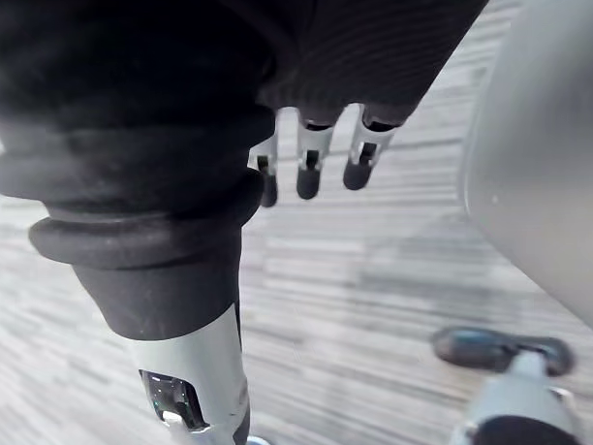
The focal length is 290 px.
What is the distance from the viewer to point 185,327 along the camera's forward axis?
0.208ft

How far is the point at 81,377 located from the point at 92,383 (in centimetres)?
6.5

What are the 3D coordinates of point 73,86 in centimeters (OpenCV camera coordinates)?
(-3.0, -1.8, 3.9)

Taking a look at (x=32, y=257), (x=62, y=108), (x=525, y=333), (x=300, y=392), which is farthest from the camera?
(x=32, y=257)

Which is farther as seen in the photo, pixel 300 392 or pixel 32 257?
pixel 32 257

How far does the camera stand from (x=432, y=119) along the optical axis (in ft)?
1.917

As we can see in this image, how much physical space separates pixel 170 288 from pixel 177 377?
1.05 inches

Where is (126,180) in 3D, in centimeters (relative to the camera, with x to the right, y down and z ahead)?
(-2.7, -0.7, 4.6)

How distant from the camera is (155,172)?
46mm

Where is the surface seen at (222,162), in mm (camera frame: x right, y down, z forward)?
(-13, -10, 51)

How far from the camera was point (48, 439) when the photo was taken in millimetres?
1077

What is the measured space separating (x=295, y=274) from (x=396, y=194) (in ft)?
0.931

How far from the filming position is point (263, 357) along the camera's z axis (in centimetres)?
70.1

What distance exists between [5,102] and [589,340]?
0.670m

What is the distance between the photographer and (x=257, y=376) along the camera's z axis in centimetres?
70.3

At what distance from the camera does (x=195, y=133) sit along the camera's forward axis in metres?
0.046

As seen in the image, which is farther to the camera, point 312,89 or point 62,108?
point 312,89

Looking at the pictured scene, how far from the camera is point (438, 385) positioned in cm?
53.7

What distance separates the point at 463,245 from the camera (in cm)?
54.2

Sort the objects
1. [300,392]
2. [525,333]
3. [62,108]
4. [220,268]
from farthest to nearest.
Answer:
[300,392] > [525,333] > [220,268] > [62,108]

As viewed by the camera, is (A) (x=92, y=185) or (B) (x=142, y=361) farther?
(B) (x=142, y=361)

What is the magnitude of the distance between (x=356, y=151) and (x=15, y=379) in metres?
1.825
